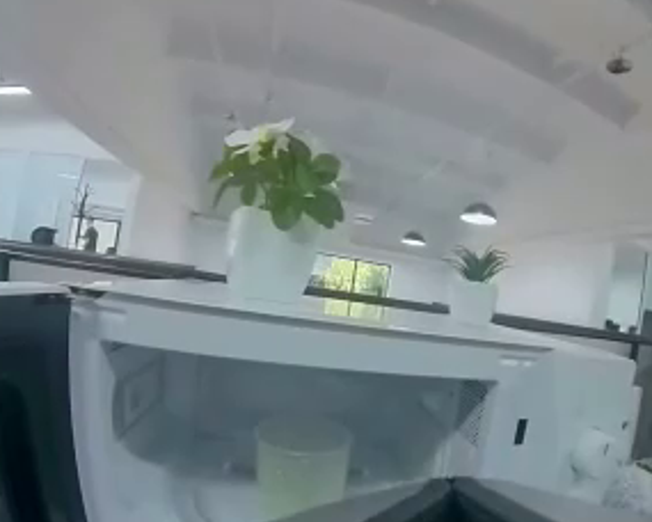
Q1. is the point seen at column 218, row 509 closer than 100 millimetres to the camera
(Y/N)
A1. N.

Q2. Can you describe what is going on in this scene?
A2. A white microwave stands open with a cloudy, pale greenish cup inside it. Two potted plants in white pots are on top, one with leafy green growth and a white flower and the other with spiky leaves. Behind them is a bright indoor space with a white ceiling, hanging lamps and a window.

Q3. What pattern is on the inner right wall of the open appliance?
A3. A mesh of small dots

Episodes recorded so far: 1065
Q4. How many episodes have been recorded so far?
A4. So far, 1065 episodes have been recorded.

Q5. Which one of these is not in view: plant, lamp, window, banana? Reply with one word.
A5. Banana

